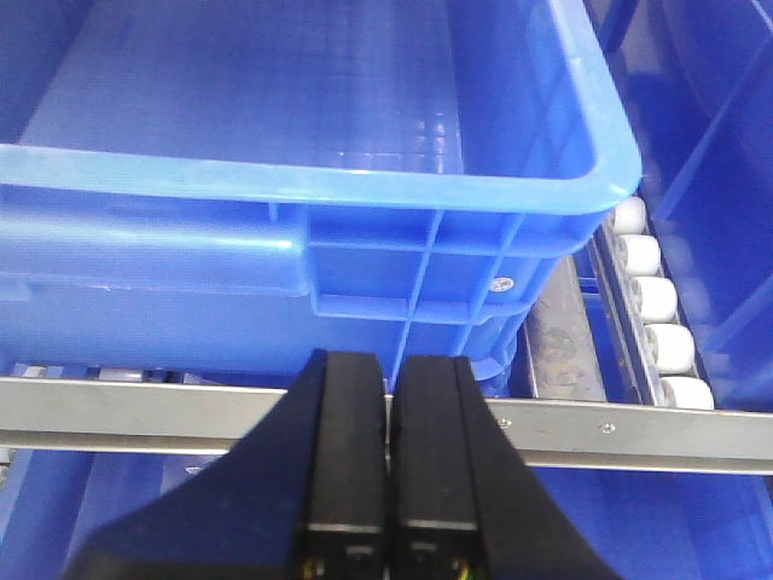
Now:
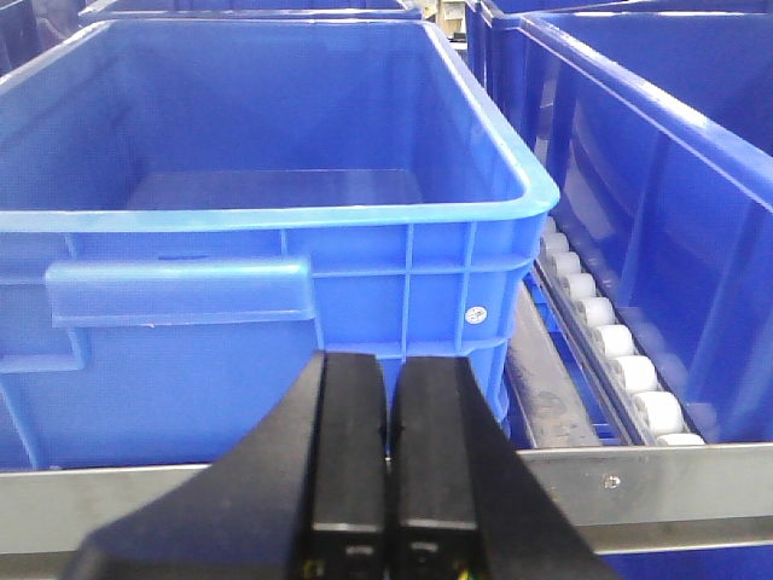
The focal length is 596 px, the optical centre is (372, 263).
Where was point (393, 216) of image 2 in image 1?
[418, 197]
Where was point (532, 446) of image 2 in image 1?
[532, 394]
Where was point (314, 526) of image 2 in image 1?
on the gripper
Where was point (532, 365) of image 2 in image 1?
[547, 293]
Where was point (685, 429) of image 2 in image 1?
[694, 373]
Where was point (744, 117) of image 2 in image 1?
out of view
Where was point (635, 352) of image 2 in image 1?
[660, 273]
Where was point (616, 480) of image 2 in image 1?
[612, 427]
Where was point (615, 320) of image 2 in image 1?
[646, 230]
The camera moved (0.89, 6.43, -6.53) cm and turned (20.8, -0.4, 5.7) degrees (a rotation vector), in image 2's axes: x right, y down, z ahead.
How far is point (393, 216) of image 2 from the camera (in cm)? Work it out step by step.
Match in image 1: (418, 197)
Lens distortion: small
Corrected for the turn = (418, 197) rotated by (-20.8, 0.4, -5.7) degrees = (428, 412)
Parallax in y = 412 − 216 = 196 px
Pixels from centre = 412 − 263 = 149 px
Depth = (focal length × move down − pixels from centre × move ahead) / parallax = (596 × 6.43 − 149 × (-6.53)) / 196 = (3832.28 − (-972.97)) / 196 = 4805.25 / 196 = 24.5 cm
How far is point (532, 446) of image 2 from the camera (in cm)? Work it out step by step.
Match in image 1: (532, 394)
Lens distortion: small
Corrected for the turn = (532, 394) rotated by (-20.8, 0.4, -5.7) degrees = (589, 632)
Parallax in y = 632 − 446 = 186 px
Pixels from centre = 632 − 263 = 369 px
Depth = (focal length × move down − pixels from centre × move ahead) / parallax = (596 × 6.43 − 369 × (-6.53)) / 186 = (3832.28 − (-2409.57)) / 186 = 6241.85 / 186 = 33.6 cm
